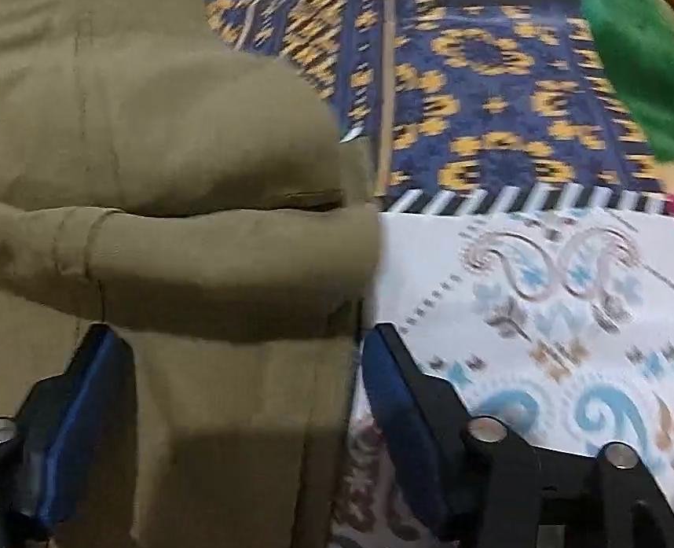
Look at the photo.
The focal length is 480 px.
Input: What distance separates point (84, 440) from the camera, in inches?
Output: 3.2
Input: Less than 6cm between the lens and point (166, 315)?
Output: no
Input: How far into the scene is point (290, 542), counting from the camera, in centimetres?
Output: 11.3
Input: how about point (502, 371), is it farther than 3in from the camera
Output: yes
